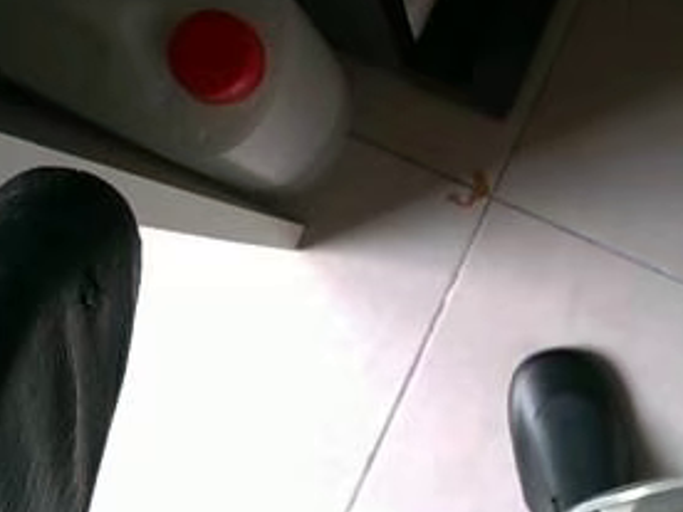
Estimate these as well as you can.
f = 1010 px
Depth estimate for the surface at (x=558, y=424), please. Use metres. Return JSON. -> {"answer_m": 0.621}
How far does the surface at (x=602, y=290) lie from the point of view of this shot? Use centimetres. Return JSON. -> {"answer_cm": 65.0}
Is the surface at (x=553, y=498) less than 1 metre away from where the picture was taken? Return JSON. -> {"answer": true}
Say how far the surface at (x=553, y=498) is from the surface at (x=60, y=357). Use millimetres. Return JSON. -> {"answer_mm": 565}
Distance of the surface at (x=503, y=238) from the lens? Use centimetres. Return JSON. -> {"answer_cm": 66.0}
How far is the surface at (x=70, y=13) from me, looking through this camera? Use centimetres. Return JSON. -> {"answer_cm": 45.1}
